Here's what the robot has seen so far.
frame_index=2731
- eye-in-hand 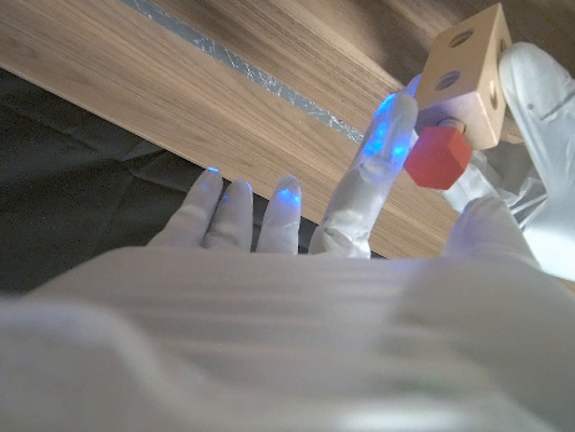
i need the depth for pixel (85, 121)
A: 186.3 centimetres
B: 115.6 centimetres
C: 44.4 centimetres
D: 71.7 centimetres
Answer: C
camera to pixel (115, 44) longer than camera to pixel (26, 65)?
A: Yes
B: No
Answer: B
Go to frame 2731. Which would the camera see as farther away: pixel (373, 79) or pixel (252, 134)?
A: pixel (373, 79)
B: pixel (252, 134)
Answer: B
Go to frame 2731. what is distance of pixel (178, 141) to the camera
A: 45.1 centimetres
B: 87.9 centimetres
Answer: A
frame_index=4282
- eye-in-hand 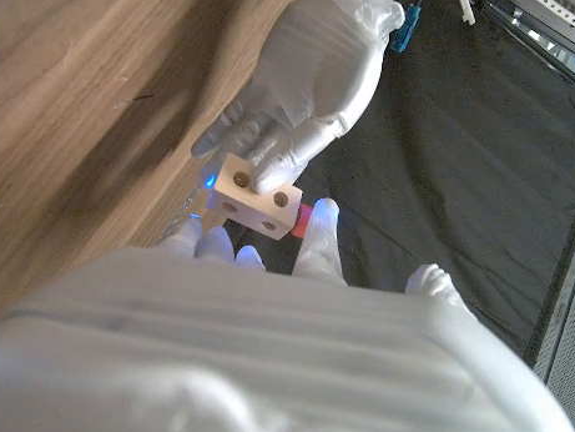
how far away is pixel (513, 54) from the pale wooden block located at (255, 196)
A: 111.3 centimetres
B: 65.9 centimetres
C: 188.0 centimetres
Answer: A
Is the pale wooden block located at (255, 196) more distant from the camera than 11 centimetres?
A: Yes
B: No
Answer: A
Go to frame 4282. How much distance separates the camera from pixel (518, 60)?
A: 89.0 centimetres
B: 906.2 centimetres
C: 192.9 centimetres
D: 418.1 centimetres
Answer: A
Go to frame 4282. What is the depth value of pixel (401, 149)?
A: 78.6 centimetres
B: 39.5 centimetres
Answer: A
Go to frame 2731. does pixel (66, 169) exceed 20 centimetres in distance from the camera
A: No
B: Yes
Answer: B
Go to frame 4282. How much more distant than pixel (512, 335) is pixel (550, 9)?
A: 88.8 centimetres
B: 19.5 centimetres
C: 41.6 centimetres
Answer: A
